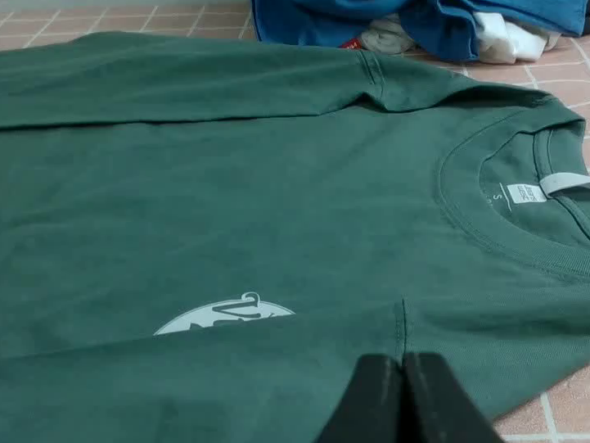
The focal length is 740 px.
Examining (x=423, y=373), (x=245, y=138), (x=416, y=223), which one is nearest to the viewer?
(x=423, y=373)

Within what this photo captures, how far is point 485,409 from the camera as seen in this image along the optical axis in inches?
11.46

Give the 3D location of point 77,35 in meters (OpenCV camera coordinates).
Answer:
(-0.197, -0.170, 0.706)

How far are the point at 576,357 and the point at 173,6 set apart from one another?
56.9 centimetres

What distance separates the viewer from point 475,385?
0.301 meters

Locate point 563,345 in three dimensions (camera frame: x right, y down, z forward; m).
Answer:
(0.117, 0.054, 0.315)

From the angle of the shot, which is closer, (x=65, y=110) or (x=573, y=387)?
(x=573, y=387)

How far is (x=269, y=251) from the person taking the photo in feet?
1.292

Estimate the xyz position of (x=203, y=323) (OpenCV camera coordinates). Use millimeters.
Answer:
(-42, 47, 354)

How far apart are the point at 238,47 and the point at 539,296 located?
0.290m

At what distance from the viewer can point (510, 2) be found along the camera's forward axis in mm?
540

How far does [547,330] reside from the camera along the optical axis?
12.63 inches

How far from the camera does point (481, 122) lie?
0.483m

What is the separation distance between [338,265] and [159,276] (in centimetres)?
9.0

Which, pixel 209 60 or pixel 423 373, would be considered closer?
pixel 423 373

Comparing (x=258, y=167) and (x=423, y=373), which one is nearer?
(x=423, y=373)

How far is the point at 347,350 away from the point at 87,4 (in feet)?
1.867

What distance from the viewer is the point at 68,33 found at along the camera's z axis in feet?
2.338

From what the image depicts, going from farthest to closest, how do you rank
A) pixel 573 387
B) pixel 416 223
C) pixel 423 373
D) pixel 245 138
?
pixel 245 138 > pixel 416 223 > pixel 573 387 > pixel 423 373

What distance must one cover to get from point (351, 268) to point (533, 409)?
0.119m

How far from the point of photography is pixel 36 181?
463 mm

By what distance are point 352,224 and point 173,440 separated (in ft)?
0.517

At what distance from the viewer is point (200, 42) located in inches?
20.97
